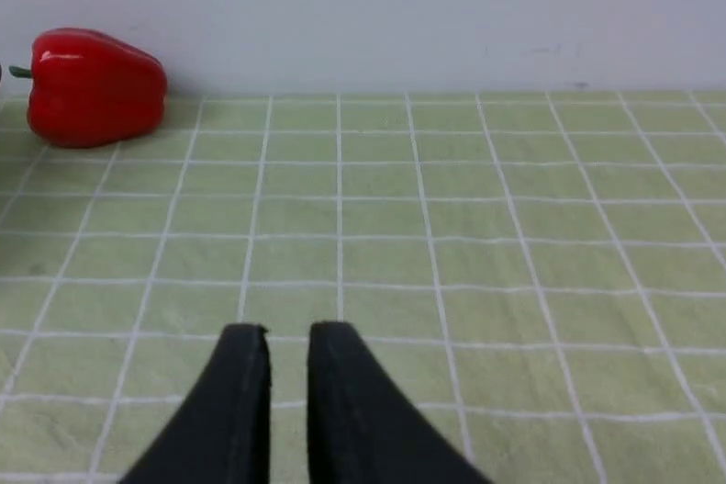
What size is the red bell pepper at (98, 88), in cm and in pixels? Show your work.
Real size ≈ 8.5 cm
Edges: (32, 88), (166, 88)
Size in pixels = 166 - 32 = 134 px
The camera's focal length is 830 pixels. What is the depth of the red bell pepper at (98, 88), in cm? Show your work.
Distance from the camera = focal length × real size / size in pixels = 830 × 8.5 / 134 = 52.6 cm
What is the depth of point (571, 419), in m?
0.09
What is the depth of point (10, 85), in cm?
57.0
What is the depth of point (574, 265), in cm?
37.1
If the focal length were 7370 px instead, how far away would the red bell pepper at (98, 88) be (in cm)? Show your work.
Distance from the camera = focal length × real size / size in pixels = 7370 × 8.5 / 134 = 467.5 cm
